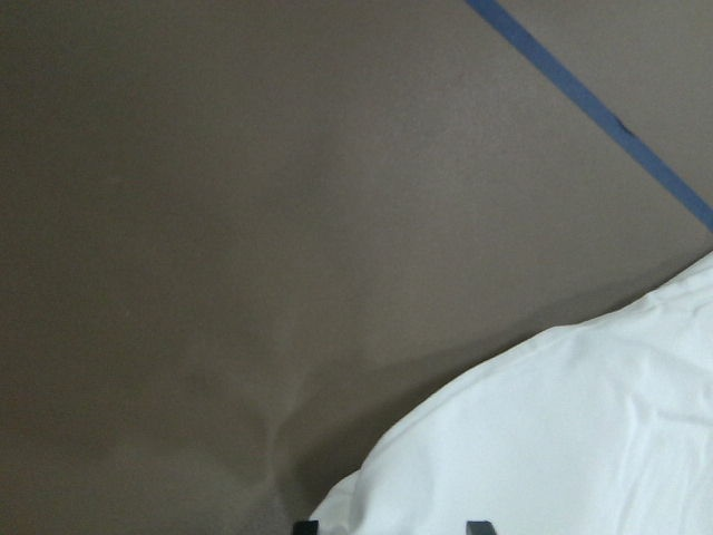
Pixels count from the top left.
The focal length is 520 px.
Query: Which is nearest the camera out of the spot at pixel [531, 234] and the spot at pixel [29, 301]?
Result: The spot at pixel [29, 301].
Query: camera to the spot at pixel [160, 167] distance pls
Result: Around 194 millimetres.
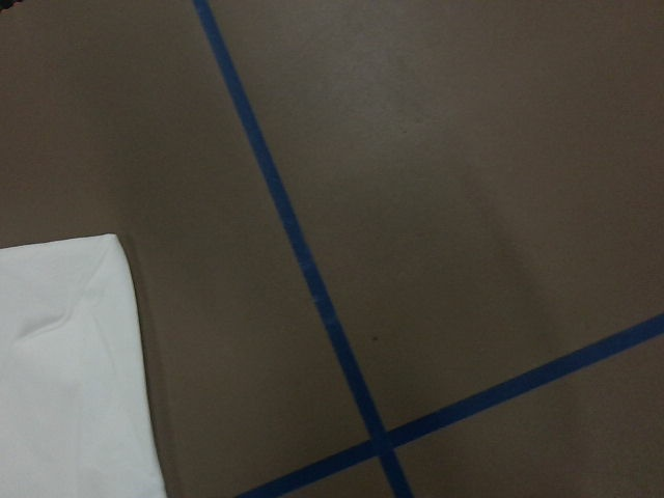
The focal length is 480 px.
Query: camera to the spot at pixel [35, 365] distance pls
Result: Around 329 millimetres.
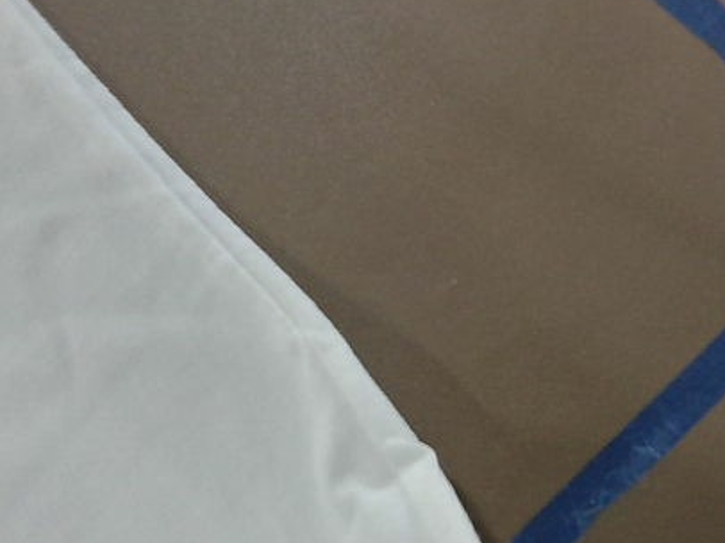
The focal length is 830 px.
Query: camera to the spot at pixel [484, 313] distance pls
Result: Around 187 millimetres.
